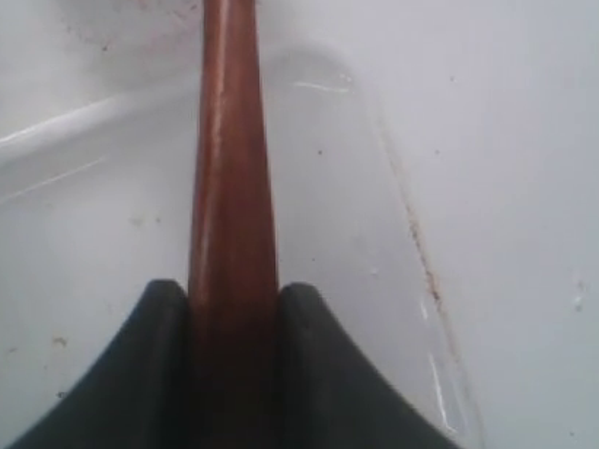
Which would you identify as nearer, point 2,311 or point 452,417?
point 2,311

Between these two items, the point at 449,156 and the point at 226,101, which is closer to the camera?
the point at 226,101

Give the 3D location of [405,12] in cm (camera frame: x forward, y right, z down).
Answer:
(28.6, 4.2, -8.4)

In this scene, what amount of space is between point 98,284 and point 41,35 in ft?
0.270

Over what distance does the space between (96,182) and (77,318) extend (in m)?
0.044

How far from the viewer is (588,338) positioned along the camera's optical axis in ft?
1.100

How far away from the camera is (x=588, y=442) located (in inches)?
13.23

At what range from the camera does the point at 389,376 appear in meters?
0.286

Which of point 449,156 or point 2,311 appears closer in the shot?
point 2,311

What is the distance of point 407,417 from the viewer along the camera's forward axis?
0.083m

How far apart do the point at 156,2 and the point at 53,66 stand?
42 millimetres

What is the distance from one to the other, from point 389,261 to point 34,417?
14.0cm

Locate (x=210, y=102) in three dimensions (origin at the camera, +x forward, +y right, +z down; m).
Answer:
(0.112, -0.014, -0.019)

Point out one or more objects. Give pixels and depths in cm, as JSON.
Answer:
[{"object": "spoon", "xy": [232, 178], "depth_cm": 11.1}]

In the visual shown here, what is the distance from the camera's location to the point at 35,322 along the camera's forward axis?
22.2 cm

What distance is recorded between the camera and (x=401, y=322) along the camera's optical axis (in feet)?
0.943

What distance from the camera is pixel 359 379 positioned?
90 millimetres

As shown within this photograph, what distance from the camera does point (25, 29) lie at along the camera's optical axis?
21.8 cm
